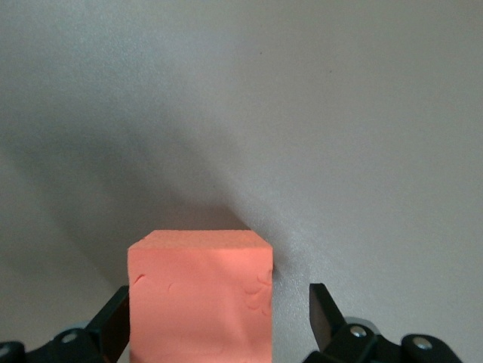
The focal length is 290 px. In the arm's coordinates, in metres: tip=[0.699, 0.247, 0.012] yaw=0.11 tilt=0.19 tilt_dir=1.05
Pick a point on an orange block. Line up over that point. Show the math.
Orange block: at (200, 283)
Spot straight below the gripper: (224, 289)
Gap right in the picture: about -0.011 m
Gap up in the picture: about 0.016 m
Picture right, in the arm's axes = (cos(yaw), sin(yaw)) = (cos(0.11), sin(0.11)) = (0.994, 0.110)
Picture up, in the arm's axes = (-sin(yaw), cos(yaw)) = (-0.110, 0.994)
Move = gap right * picture right + gap up * picture up = -0.011 * (0.994, 0.110) + 0.016 * (-0.110, 0.994) = (-0.013, 0.015) m
New position = tip + move = (0.699, 0.247) + (-0.013, 0.015) = (0.686, 0.262) m
Distance to move = sqrt((-0.013)^2 + 0.015^2) = 0.01985 m
Lined up before moving (within 0.02 m)? 0.01985 < 0.02, so yes
